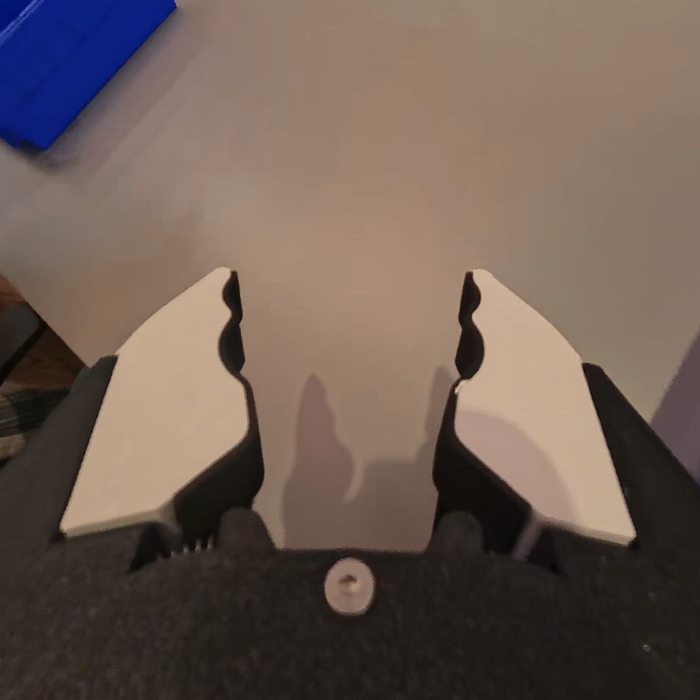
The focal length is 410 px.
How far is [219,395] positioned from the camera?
81mm

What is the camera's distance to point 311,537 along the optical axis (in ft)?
0.871

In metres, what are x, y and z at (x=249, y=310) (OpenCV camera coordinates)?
(-0.080, -0.034, 0.329)

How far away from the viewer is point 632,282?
0.245 metres

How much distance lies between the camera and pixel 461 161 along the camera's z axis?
1.002 feet

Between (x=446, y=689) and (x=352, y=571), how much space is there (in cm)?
1.5

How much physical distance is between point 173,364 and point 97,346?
13.25 inches

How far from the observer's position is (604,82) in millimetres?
286

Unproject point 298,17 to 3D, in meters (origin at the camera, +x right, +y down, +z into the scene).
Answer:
(-0.058, -0.377, 0.423)

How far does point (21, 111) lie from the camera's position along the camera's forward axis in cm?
45.3

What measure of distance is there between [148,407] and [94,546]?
0.080 feet

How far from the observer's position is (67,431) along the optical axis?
0.074 m

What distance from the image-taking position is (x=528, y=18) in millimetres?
323

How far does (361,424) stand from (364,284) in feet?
0.328

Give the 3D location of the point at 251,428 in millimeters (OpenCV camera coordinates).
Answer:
(-18, 13, 76)

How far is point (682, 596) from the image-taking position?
0.056 metres
